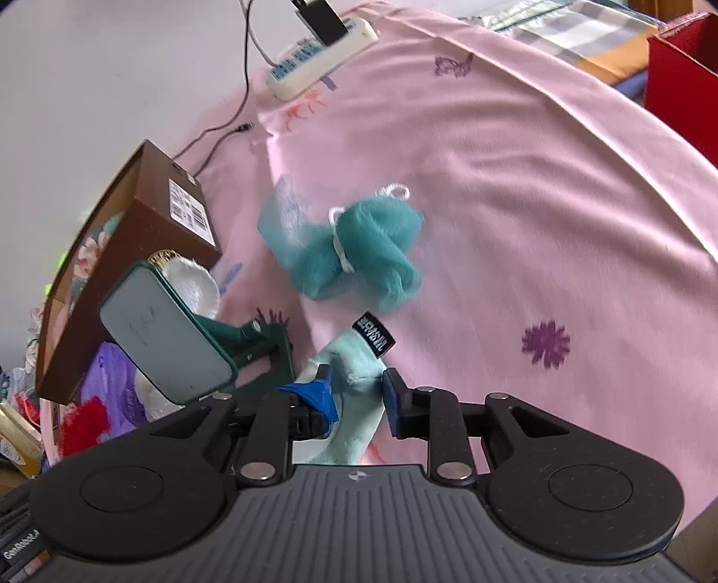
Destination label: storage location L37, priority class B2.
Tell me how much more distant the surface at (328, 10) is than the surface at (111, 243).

76 mm

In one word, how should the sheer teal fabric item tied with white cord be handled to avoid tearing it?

Gently

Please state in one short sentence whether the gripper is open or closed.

The gripper is open, with a gap between its fingers.

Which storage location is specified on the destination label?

Storage location L37

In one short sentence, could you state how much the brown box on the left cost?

The price of the brown box cannot be determined from the photo.

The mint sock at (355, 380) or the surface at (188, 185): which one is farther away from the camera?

the surface at (188, 185)

